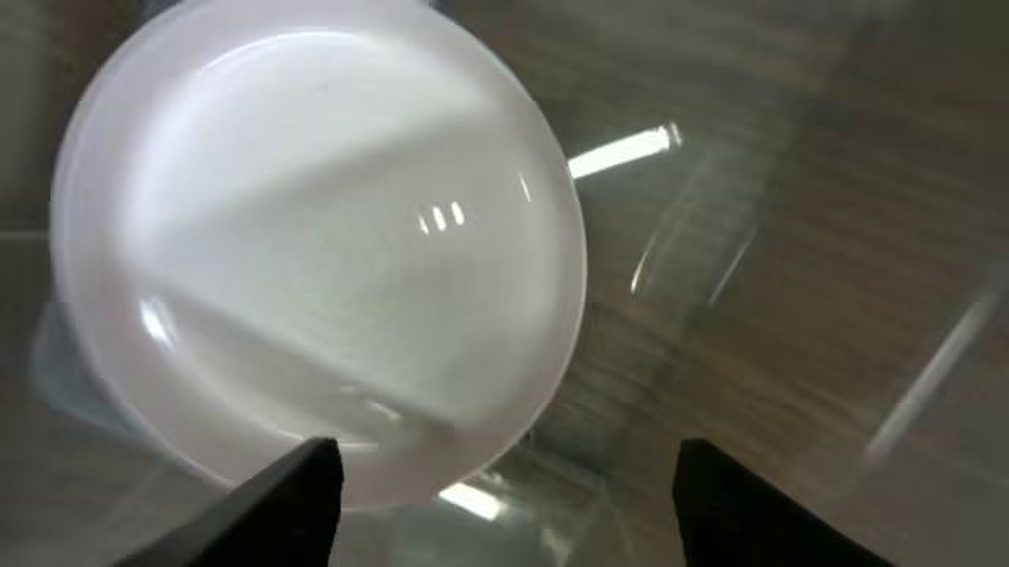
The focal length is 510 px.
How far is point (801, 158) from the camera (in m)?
0.187
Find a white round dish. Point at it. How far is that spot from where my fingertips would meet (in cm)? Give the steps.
Where the fingertips would meet: pixel (498, 469), depth ≈ 9.5 cm
White round dish: pixel (320, 233), depth ≈ 18.1 cm
Ahead = object depth - fingertip depth = 18.1 - 9.5 = 8.6 cm
Right of the fingertips ≈ -6.3 cm
Down from the fingertips ≈ -5.2 cm
Distance = √(ahead² + right² + down²) = √(8.6² + (-6.3)² + (-5.2)²) = 11.9 cm
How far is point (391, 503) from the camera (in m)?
0.182
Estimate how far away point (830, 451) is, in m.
0.208
